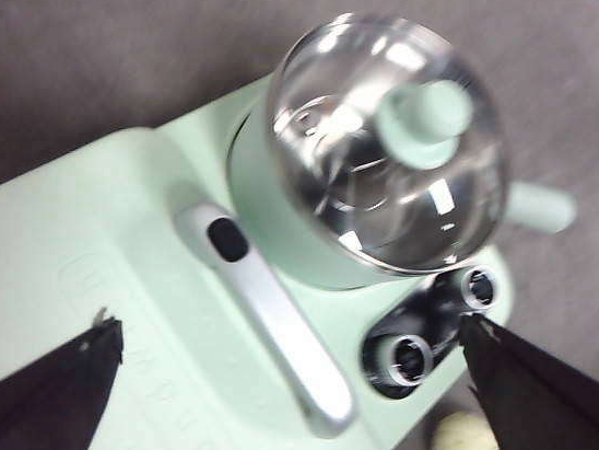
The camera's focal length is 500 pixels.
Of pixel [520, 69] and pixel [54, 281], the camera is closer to pixel [54, 281].
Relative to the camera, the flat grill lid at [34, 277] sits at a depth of 24.7 centimeters.
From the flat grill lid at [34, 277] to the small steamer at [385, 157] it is 19.1 centimeters.
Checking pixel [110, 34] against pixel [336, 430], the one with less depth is pixel [336, 430].
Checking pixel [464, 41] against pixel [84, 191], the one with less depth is pixel [84, 191].
